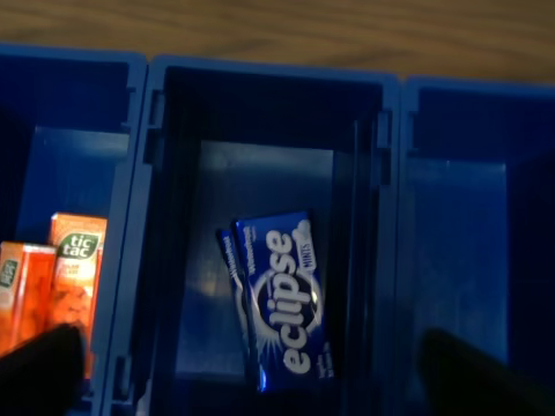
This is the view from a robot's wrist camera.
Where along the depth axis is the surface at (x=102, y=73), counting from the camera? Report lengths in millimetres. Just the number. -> 156
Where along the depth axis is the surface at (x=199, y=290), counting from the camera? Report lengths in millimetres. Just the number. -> 210
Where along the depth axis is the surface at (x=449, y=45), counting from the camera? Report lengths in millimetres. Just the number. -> 251
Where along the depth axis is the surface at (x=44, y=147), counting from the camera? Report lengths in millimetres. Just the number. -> 210
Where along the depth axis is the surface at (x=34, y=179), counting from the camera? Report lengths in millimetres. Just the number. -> 206
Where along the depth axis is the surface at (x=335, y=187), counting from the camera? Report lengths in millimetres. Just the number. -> 216
